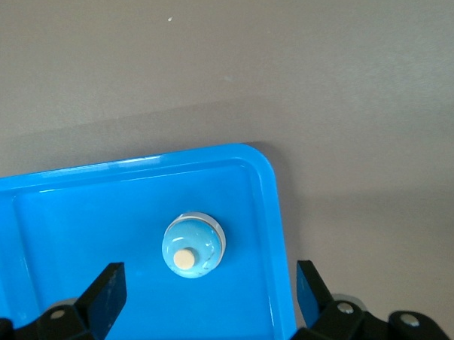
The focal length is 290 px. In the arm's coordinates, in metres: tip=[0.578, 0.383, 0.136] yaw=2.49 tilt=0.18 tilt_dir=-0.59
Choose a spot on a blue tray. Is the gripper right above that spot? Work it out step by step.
Blue tray: pixel (59, 223)
Going straight down, the gripper lands at: (241, 202)
Offset right in the picture ≈ -0.208 m
Offset up in the picture ≈ -0.030 m
Picture right, in the arm's axes = (cos(yaw), sin(yaw)) = (cos(2.49), sin(2.49)) = (-0.795, 0.606)
Picture up, in the arm's axes = (-sin(yaw), cos(yaw)) = (-0.606, -0.795)
Move = offset right × picture right + offset up × picture up = -0.208 × (-0.795, 0.606) + (-0.030) × (-0.606, -0.795) = (0.184, -0.102) m
Target = tip + move = (0.578, 0.383) + (0.184, -0.102) = (0.762, 0.281) m
Distance to move = √(0.184² + (-0.102)²) = 0.210 m
Lined up (within 0.02 m)? 0.210 ≥ 0.02, so no
